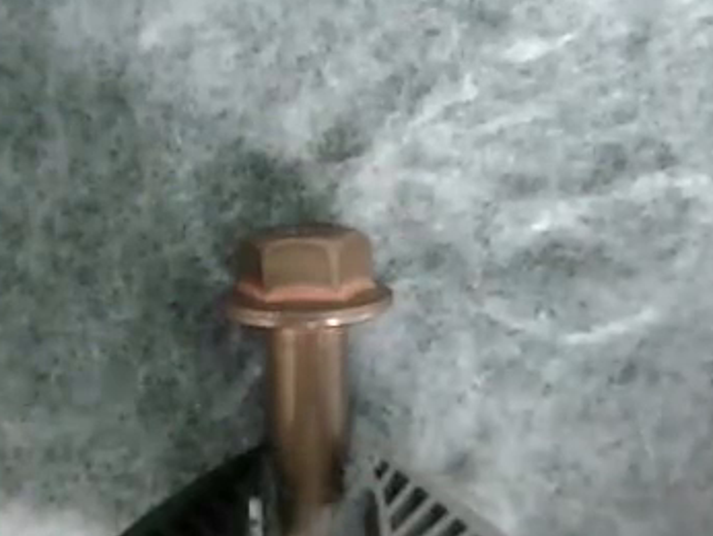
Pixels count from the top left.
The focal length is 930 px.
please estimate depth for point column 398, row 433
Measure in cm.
11.3
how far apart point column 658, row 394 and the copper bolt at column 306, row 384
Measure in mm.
46
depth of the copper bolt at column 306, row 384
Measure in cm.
10.6
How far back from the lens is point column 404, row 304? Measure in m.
0.111
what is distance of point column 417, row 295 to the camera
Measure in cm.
11.1
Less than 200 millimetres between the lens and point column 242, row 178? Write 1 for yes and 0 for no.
1
